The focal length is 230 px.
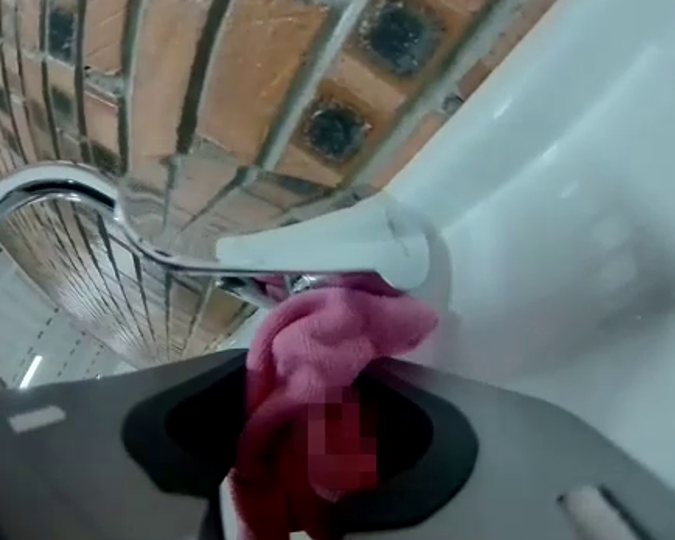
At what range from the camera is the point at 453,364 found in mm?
114

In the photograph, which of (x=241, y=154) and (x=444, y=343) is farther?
(x=241, y=154)

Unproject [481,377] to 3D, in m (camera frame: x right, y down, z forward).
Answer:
(0.068, 0.051, 0.102)

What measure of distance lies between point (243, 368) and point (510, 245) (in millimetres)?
125

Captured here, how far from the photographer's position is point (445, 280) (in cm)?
12.6

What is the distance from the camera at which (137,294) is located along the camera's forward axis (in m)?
0.403

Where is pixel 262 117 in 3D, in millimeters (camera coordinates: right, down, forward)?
(-45, -94, 121)

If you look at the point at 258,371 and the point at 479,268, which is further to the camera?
the point at 479,268

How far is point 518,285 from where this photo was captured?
3.72 inches

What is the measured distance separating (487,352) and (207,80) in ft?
0.697

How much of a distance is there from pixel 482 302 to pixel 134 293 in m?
0.588

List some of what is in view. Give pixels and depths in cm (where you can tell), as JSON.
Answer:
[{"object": "cloth", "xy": [330, 341], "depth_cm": 8.6}, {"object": "spout", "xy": [34, 192]}]

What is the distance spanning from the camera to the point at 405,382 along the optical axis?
0.074 metres

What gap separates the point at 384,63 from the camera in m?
0.093

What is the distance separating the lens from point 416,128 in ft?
0.391

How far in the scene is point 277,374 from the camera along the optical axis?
0.270 feet

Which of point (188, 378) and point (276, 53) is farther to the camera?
point (276, 53)

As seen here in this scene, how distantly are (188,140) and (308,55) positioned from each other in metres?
0.107
